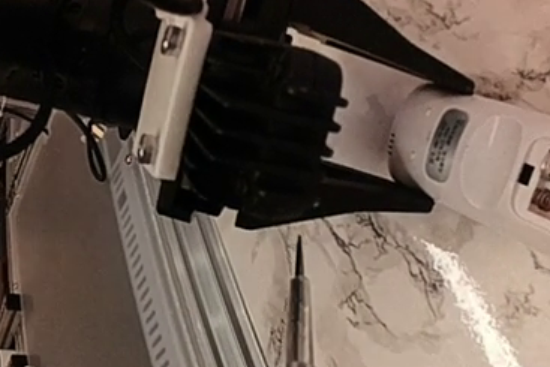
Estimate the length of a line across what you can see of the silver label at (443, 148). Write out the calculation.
Physical span ≈ 2.7 cm
Edge pixels: (433, 178), (456, 110)
Span in pixels = √((456 - 433)² + (178 - 110)²) = 72 px
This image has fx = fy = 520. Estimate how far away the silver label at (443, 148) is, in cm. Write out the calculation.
Distance from the camera = focal length · physical span / span in pixels = 520 · 2.7 / 72 = 19.5 cm
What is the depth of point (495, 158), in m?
0.167
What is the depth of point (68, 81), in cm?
17.0
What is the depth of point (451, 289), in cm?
21.1
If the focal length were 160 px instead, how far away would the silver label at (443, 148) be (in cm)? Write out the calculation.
Distance from the camera = focal length · physical span / span in pixels = 160 · 2.7 / 72 = 6.0 cm
